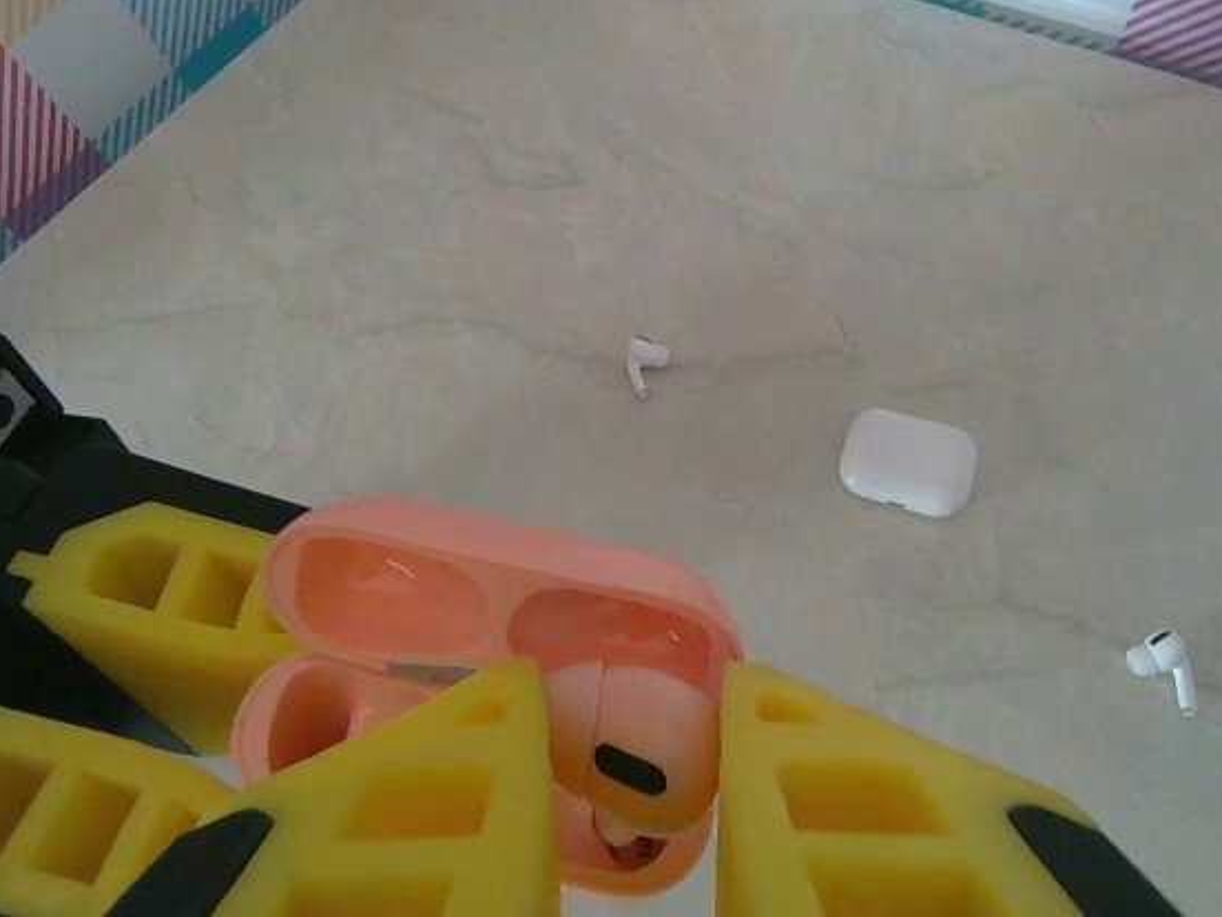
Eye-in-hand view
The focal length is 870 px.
Input: Which one is more in the foreground, the shut white case @ (908, 459) or the pink earbud @ (643, 729)? Answer in a sentence.
Output: The pink earbud is closer.
Input: The shut white case @ (908, 459): how wide? Tell me briefly.
Output: 4.2 cm
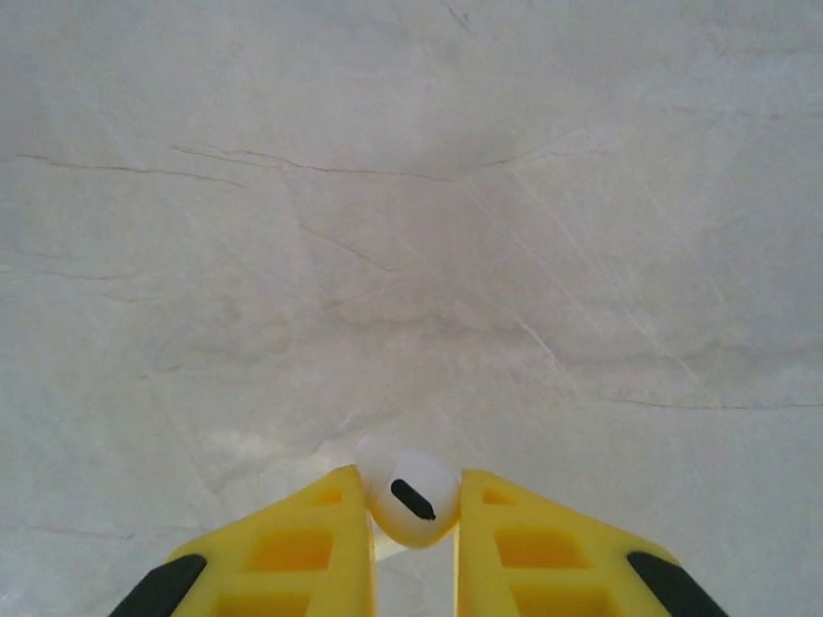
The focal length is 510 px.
Input: The white earbud @ (406, 496): how wide? Tell me briefly.
Output: 1.5 cm
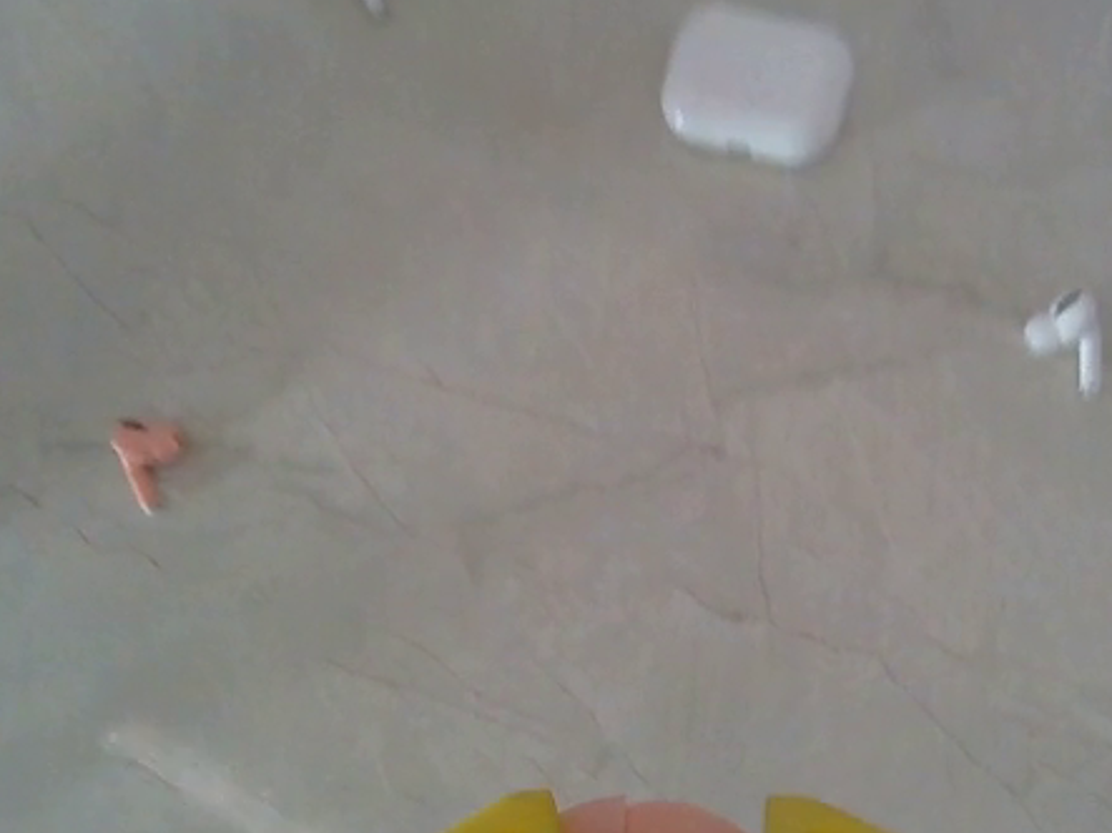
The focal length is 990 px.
Input: The closed white case @ (756, 81): how wide? Tell me briefly.
Output: 6.0 cm
